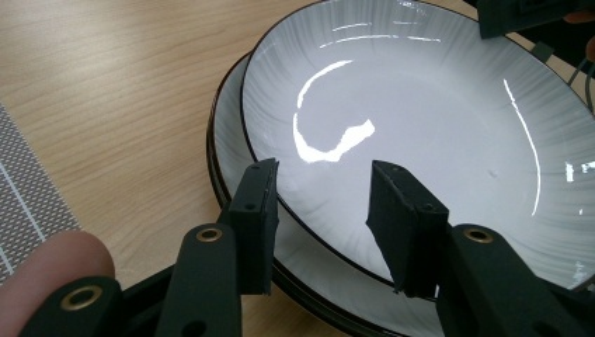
Compare the depth of the spot at (388, 239) and the spot at (496, 13). Which is farther?
the spot at (496, 13)
From where this photo was taken, how far away is the spot at (315, 219)? Report lengths in mm. Roughly is fine.
~134 millimeters
ok so the spot at (371, 113) and the spot at (264, 75), which one is further away from the camera in this shot
the spot at (371, 113)
